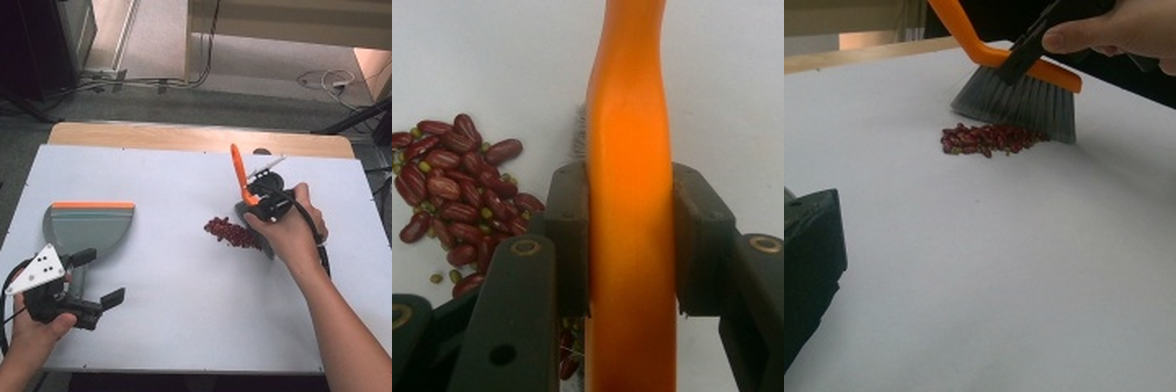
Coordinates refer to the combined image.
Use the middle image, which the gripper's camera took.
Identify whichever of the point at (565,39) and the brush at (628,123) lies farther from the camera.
point at (565,39)

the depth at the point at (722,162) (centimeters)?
17.0

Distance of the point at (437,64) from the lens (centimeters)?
16.3

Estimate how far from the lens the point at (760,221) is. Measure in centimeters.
16.7

